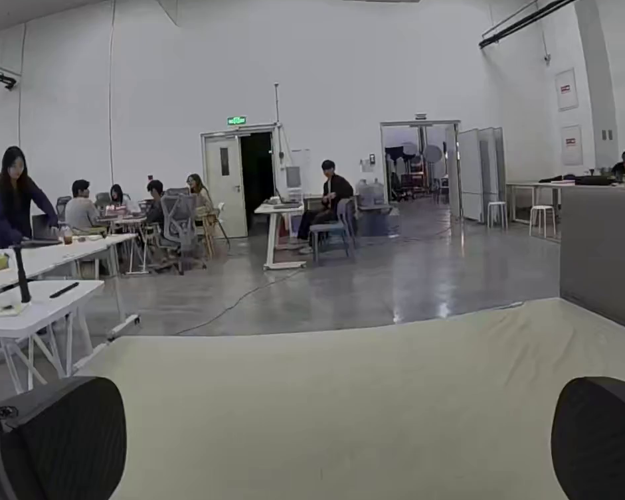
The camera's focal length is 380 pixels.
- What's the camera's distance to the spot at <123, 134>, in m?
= 6.74
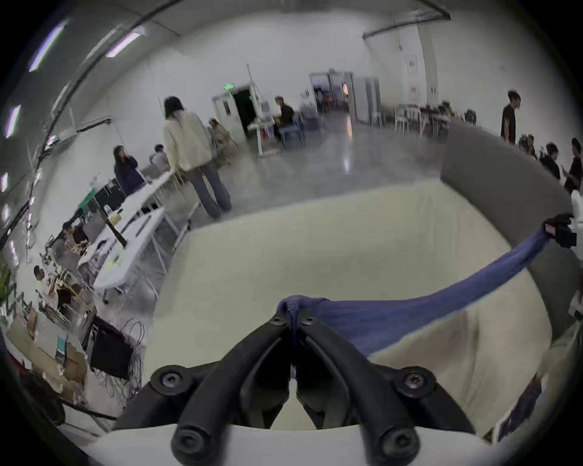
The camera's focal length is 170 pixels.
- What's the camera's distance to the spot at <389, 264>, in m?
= 0.62
